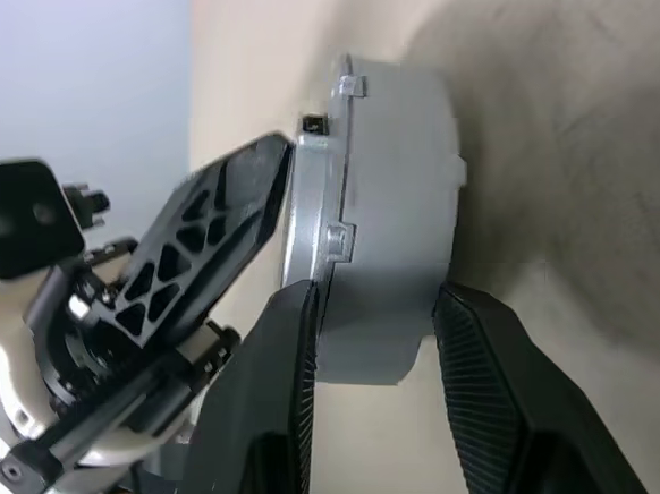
1. Please tell me the depth of pixel (x=338, y=171) as seen from the camera. Use centimetres. Answer in a sentence.
It's 8.9 cm away.
2. What depth does the camera see pixel (x=499, y=433) at (centimetres)? Tell me briefly.
Roughly 6.4 cm from the viewpoint.
3. Work out how far pixel (x=103, y=330) is from the camera's viewpoint. Use centimetres. Tell me briefly.
Close to 14.2 cm.
4. How far away from the viewer does pixel (x=320, y=357) sit (centimetres)? Tell me briefly.
Roughly 10.1 cm.
